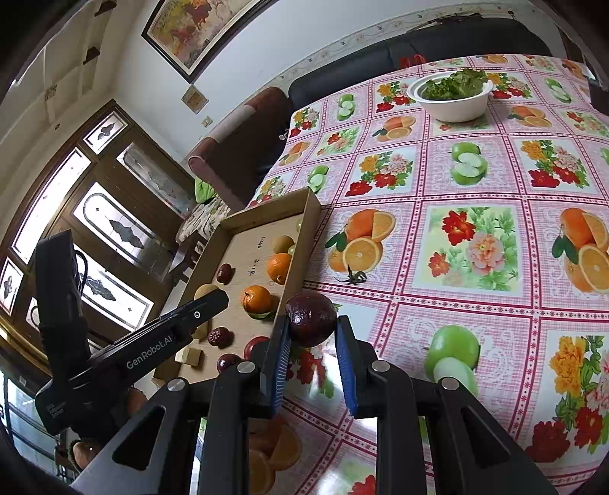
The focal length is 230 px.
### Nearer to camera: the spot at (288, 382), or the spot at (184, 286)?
Looks like the spot at (288, 382).

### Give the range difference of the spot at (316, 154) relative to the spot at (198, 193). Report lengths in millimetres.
Just about -1949 mm.

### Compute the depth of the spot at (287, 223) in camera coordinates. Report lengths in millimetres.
I'd estimate 346 mm.

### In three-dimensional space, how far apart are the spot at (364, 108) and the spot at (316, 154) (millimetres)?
The distance is about 153 mm.

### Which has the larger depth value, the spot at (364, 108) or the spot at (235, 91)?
That would be the spot at (235, 91).

